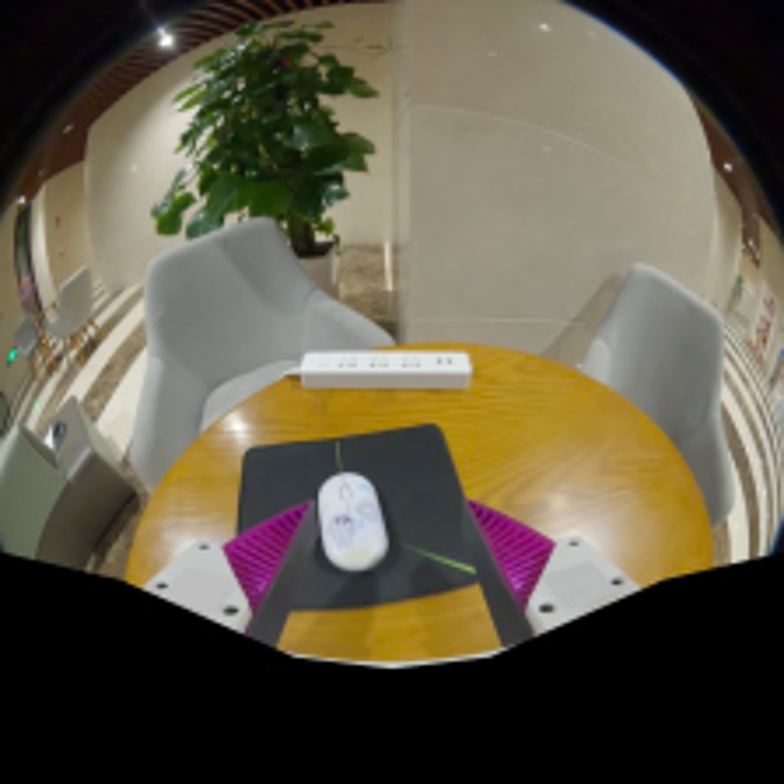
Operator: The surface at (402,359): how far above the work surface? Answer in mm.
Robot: Approximately 30 millimetres.
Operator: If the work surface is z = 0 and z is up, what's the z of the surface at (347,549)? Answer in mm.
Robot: Approximately 28 millimetres.
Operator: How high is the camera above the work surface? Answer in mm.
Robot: Approximately 296 millimetres.
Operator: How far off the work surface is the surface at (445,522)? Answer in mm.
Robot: Approximately 0 millimetres.
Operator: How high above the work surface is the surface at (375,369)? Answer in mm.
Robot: Approximately 28 millimetres.
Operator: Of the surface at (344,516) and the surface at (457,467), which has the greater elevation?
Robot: The surface at (344,516).
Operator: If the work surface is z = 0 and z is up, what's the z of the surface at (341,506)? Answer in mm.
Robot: Approximately 26 millimetres.
